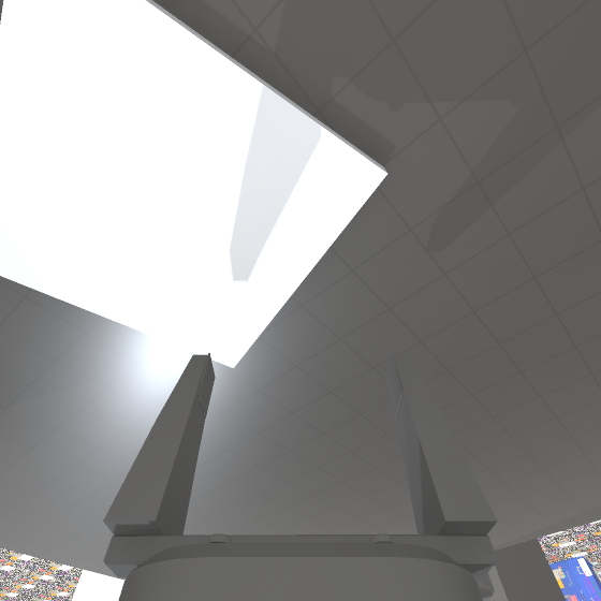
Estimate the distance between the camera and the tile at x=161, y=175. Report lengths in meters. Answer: ~0.121 m
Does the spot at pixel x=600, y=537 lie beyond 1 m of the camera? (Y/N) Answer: Y
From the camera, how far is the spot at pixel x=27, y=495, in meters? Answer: ~0.260 m
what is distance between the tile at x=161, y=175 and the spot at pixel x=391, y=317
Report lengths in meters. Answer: ~0.109 m
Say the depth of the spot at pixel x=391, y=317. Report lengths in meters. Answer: ~0.169 m
